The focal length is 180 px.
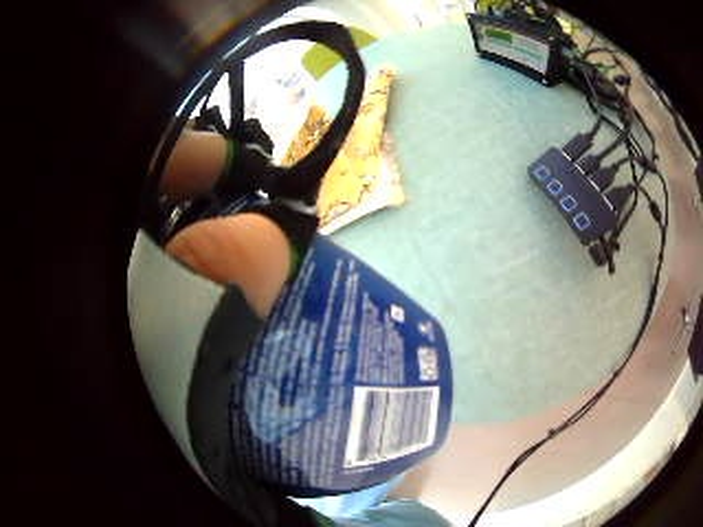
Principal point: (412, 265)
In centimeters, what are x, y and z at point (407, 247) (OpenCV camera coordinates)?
(-0.5, -2.0, 19.2)

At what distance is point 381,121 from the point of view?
0.174 metres

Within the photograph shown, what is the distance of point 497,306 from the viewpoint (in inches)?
6.16

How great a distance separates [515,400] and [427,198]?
0.829 ft

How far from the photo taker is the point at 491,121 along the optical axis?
142 mm

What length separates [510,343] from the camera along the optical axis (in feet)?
0.496

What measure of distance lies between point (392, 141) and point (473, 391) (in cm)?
31.8

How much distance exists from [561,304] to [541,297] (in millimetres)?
23

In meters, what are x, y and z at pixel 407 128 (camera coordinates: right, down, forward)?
(-0.006, -0.171, 0.182)

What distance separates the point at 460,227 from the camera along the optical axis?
6.59 inches

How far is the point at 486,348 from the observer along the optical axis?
0.162 metres

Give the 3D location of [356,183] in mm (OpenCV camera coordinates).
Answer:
(-63, -95, 187)

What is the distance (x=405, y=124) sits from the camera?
0.182 metres

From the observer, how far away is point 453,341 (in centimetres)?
17.6

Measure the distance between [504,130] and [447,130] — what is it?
0.210 feet

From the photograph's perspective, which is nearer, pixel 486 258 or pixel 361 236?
pixel 486 258

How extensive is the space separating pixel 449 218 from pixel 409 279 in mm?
76

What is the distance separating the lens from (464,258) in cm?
16.7

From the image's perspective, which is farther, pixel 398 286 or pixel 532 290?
pixel 398 286

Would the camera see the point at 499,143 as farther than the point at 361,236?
No
